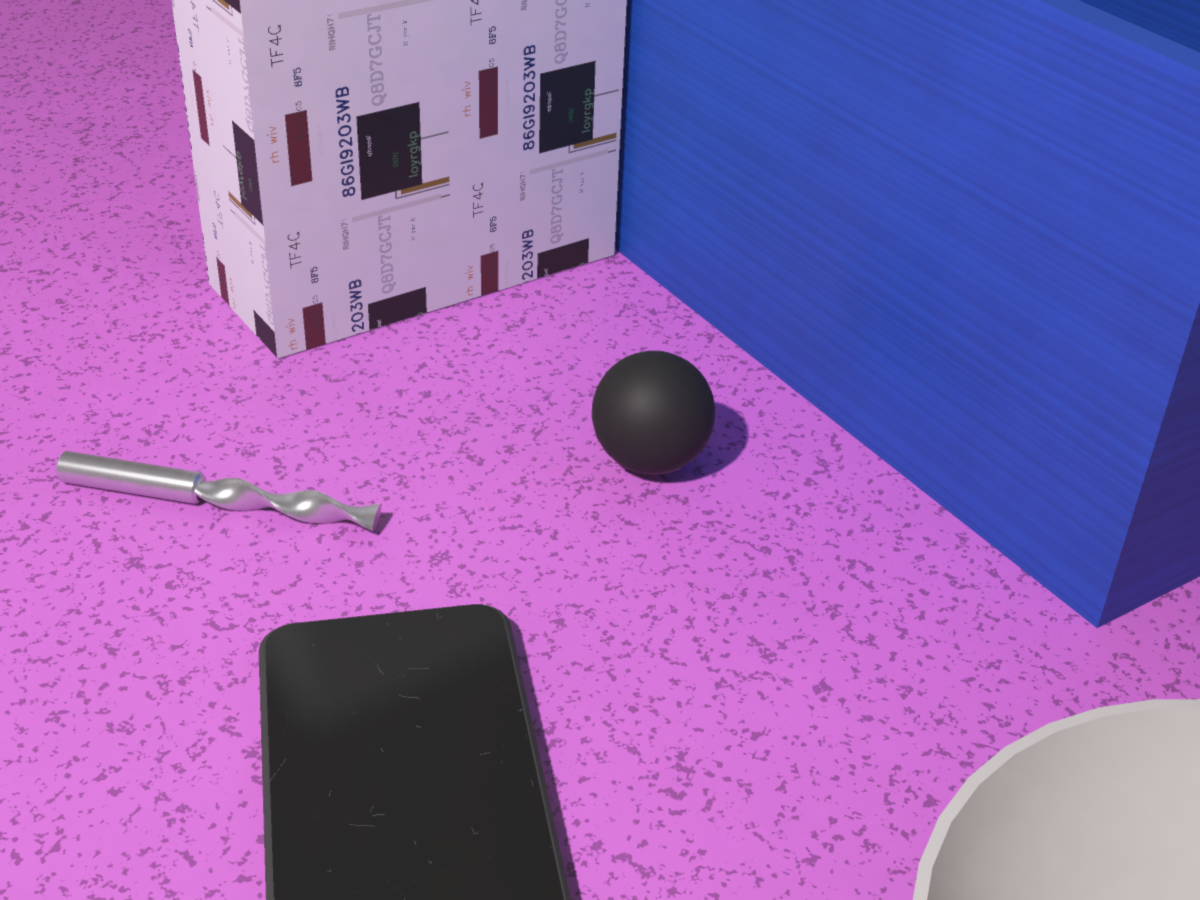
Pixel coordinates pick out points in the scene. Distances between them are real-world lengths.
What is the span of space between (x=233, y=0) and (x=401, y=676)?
223mm

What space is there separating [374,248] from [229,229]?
5.3 centimetres

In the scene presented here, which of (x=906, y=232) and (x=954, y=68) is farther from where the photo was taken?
(x=906, y=232)

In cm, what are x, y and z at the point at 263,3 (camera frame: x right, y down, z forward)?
(-10.7, -14.2, 48.7)

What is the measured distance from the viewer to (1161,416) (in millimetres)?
417

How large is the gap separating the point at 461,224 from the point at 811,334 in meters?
0.140

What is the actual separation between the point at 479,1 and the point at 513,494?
173mm

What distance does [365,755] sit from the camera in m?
0.401

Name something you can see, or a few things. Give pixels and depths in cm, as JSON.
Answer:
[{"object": "ball", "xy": [653, 412], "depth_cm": 48.9}]

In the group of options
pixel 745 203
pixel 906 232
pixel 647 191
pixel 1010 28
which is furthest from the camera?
pixel 647 191

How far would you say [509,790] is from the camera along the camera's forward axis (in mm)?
393

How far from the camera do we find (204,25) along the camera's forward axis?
1.692 feet

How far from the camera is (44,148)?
0.694 m

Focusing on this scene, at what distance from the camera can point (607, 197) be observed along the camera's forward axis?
0.615m

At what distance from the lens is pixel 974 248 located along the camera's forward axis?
0.458m

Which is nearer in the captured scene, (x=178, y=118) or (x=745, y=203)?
(x=745, y=203)

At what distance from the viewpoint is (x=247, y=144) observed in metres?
0.517

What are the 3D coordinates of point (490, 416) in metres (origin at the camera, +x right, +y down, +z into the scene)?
(-0.039, -0.012, 0.539)
